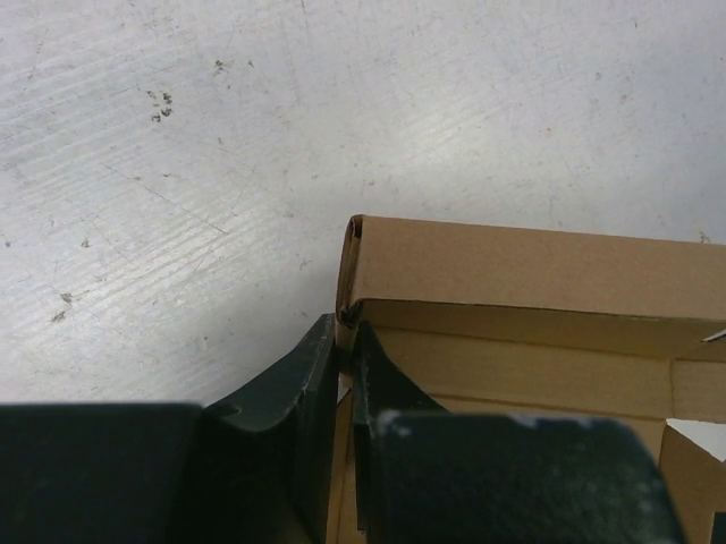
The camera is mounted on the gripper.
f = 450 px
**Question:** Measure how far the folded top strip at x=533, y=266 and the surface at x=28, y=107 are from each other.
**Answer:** 16.8 cm

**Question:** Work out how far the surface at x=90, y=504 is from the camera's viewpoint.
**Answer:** 2.9 cm

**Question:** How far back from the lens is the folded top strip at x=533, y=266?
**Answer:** 10.5 cm

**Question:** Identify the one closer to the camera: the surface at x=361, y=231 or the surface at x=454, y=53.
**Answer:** the surface at x=361, y=231

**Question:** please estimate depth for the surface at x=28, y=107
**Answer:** 14.9 cm

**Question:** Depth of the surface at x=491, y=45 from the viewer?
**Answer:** 19.9 cm

